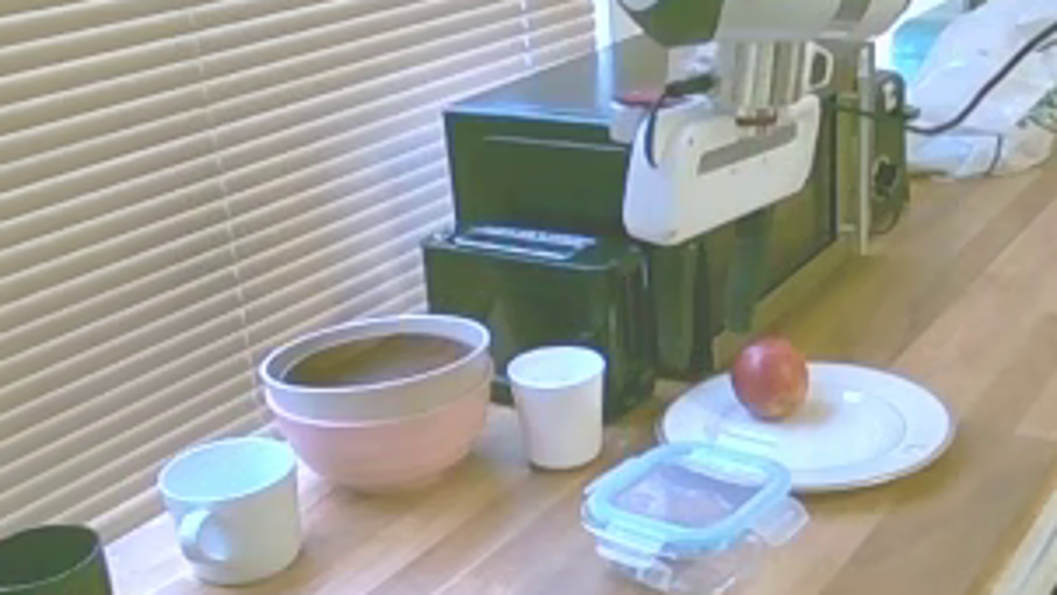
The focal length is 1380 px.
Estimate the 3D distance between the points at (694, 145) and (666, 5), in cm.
13.2
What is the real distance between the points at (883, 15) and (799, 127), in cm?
18.9
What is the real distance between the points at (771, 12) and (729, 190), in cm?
17.1
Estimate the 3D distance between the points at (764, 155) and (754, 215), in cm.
5.2
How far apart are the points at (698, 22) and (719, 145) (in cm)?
15.2
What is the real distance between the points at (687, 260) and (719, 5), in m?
0.209
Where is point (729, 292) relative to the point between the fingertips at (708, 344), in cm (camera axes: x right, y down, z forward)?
1.6, -3.9, 2.2
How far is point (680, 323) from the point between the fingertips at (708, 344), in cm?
6.2
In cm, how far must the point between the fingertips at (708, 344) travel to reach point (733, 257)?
6.6
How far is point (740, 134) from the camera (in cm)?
86.2
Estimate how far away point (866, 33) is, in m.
0.766
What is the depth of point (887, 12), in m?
0.753
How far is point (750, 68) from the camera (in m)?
0.832
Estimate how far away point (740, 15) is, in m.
0.711
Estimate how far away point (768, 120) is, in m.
0.872
